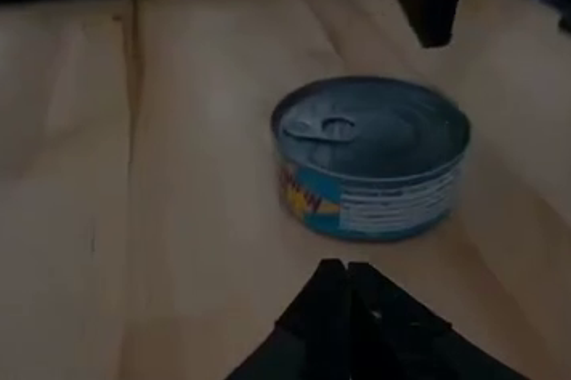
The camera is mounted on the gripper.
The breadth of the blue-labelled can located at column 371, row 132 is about 72 mm.
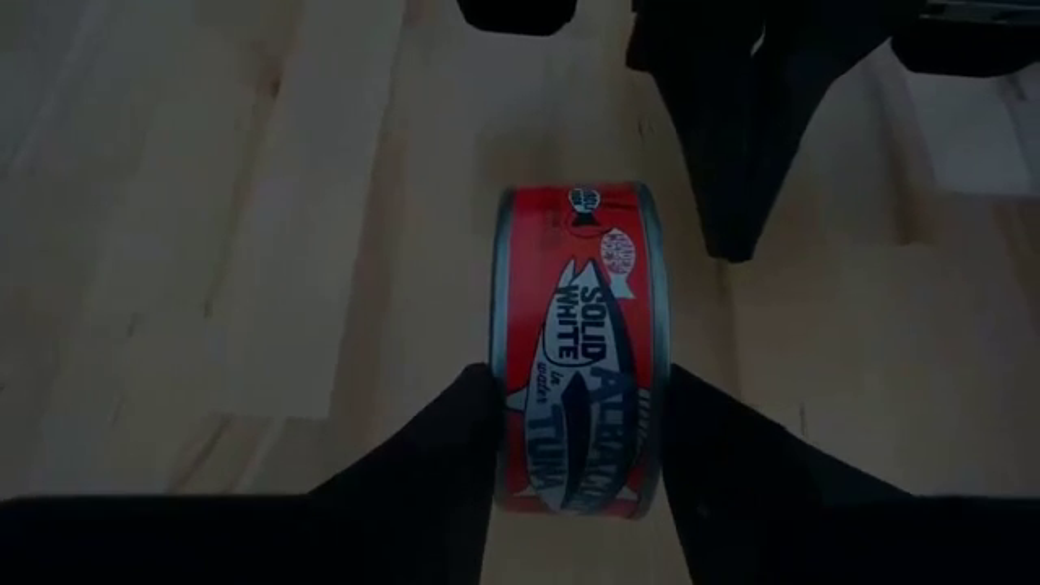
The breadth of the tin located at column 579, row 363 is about 33 mm.
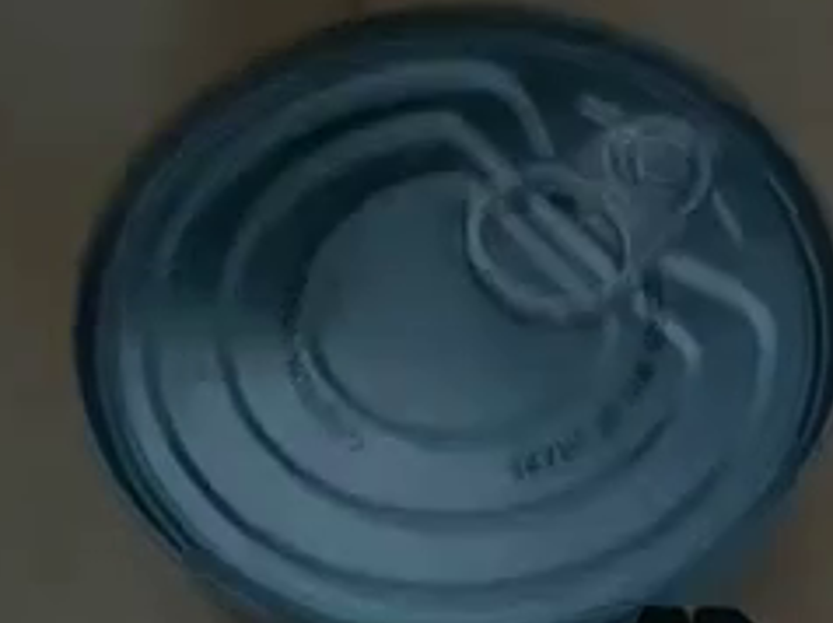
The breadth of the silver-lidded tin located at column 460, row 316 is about 78 mm.
